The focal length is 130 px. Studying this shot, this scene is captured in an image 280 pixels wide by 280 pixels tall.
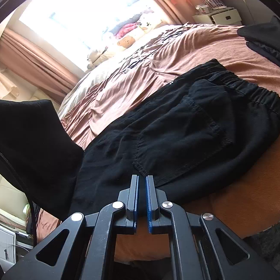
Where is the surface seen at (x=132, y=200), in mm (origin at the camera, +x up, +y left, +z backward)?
(-39, 5, -83)

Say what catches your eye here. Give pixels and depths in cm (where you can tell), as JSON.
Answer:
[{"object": "black pants", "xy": [187, 133]}, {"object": "rust-coloured bed sheet", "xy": [197, 47], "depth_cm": 37.1}]

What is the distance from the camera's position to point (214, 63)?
0.733 feet

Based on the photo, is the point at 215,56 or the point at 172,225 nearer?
the point at 172,225

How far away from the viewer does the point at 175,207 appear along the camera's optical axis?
2.88 inches

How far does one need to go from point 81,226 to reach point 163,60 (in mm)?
563

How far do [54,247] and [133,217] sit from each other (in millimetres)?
50

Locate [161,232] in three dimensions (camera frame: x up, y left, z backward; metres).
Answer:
(-0.053, -0.012, -0.064)

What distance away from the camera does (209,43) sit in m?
0.340

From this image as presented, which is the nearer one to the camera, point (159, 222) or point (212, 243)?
point (212, 243)

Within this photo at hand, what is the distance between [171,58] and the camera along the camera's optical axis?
1.441 ft

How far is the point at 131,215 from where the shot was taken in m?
0.071

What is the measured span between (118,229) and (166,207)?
0.031 m

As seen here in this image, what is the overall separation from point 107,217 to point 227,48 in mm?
457

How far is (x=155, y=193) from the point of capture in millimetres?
90

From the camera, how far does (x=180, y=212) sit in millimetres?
68

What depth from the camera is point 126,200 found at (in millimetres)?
84

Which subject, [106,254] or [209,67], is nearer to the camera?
[106,254]
